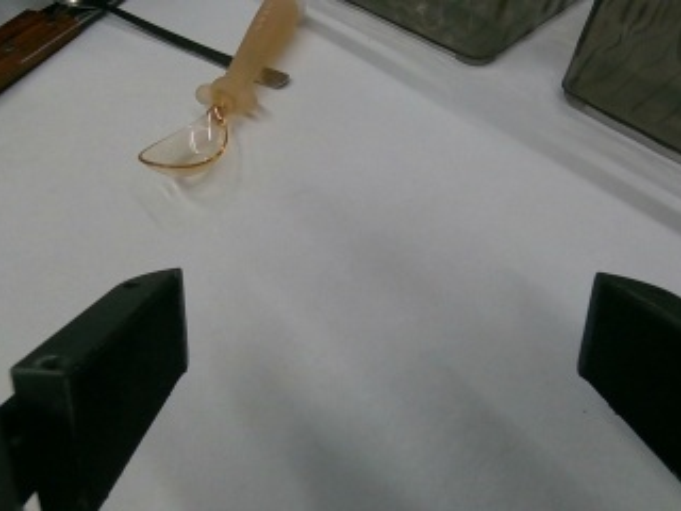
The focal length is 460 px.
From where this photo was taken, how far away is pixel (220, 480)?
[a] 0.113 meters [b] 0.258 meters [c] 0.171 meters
[a]
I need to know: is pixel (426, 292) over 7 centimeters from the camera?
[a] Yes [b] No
[a]
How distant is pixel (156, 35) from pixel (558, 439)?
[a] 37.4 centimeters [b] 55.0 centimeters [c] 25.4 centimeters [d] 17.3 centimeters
[c]
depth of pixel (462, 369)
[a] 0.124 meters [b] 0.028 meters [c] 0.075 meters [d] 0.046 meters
[a]
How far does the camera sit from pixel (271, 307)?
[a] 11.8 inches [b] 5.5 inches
[b]
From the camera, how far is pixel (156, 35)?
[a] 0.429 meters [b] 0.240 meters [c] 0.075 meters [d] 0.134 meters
[b]
